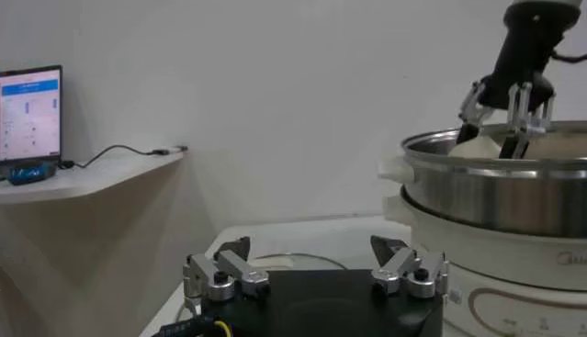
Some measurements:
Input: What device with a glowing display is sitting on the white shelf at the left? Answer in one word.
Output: Laptop
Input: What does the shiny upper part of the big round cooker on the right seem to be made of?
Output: It looks like it is made of stainless steel.
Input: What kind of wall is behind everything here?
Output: A plain, pale grey-white wall
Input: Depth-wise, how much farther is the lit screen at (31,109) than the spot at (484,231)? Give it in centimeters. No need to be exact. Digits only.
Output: 46
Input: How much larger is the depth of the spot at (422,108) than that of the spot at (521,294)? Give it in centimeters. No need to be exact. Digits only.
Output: 40
